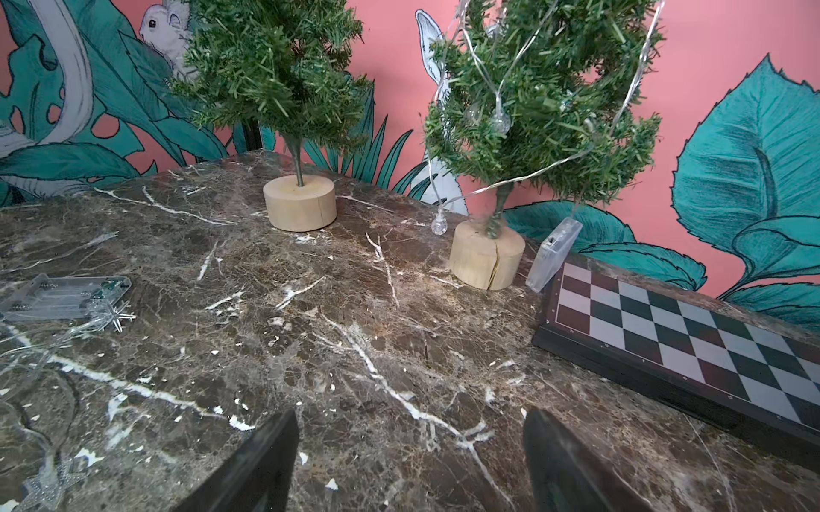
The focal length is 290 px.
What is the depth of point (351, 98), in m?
0.367
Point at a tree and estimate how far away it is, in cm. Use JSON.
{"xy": [269, 54], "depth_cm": 29.3}
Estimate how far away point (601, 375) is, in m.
0.286
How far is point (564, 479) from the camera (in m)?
0.071
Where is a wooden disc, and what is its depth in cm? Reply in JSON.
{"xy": [300, 207], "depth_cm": 42.5}
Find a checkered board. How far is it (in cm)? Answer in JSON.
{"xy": [733, 363], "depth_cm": 27.8}
